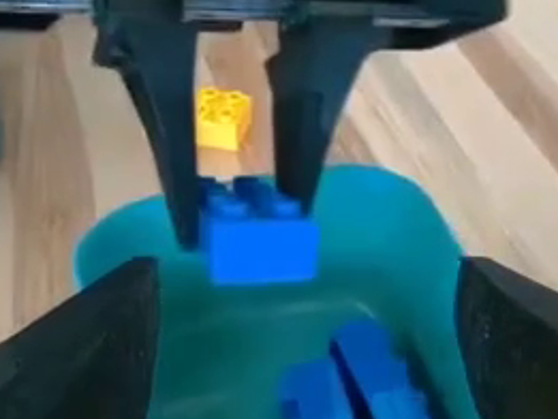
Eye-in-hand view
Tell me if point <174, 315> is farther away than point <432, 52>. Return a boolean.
false
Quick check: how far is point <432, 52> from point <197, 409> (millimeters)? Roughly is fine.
306
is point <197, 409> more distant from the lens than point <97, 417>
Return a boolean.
true
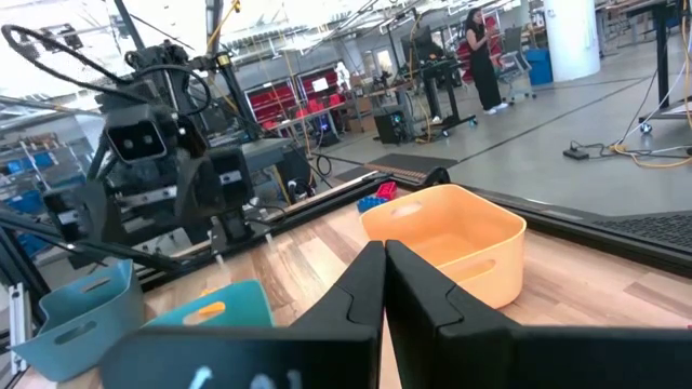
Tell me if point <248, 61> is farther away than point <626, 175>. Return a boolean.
true
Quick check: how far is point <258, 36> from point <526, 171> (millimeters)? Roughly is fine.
3712
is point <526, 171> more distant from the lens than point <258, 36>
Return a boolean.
false
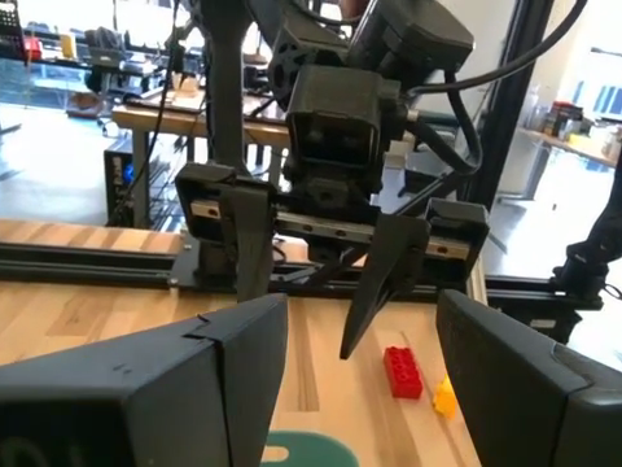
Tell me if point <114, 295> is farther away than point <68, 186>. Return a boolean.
false
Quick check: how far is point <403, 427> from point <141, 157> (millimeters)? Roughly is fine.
1718
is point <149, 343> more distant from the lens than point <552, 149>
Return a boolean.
false
